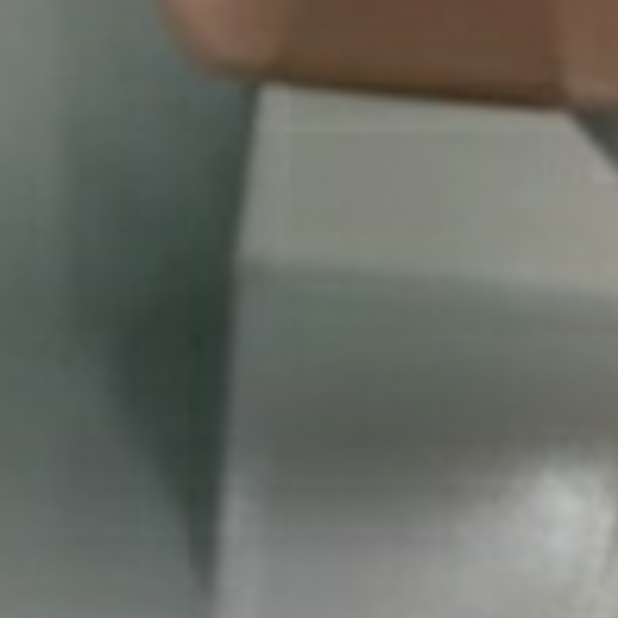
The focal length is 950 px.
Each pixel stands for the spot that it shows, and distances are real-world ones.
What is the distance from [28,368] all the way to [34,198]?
1.6cm

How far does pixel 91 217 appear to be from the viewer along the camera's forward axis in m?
0.081

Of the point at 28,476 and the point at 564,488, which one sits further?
the point at 28,476

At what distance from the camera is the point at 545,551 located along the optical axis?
1.62 inches

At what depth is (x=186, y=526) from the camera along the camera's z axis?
9.4 cm

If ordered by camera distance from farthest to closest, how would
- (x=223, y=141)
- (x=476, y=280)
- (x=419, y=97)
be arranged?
1. (x=223, y=141)
2. (x=419, y=97)
3. (x=476, y=280)

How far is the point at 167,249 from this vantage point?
0.083 metres

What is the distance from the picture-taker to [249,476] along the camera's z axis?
0.040m

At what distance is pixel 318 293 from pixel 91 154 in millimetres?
48

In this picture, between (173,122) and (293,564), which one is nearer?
(293,564)

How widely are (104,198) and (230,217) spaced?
1.0 centimetres

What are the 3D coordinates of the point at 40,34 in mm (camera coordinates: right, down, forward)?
(-20, -21, 76)

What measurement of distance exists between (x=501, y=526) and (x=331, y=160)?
0.019 metres

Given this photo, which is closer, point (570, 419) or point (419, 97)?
point (570, 419)

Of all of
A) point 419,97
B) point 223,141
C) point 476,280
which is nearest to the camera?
point 476,280

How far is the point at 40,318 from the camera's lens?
0.280ft

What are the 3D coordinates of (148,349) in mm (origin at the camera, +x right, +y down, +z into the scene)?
(-14, 4, 86)

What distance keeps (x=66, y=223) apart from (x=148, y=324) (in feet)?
0.037

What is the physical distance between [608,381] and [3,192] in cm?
5.8

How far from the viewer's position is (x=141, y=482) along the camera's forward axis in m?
0.092

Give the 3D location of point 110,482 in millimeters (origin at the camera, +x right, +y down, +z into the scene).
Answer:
(-19, 17, 92)

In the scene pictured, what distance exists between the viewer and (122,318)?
8.5cm

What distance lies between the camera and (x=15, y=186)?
80 mm
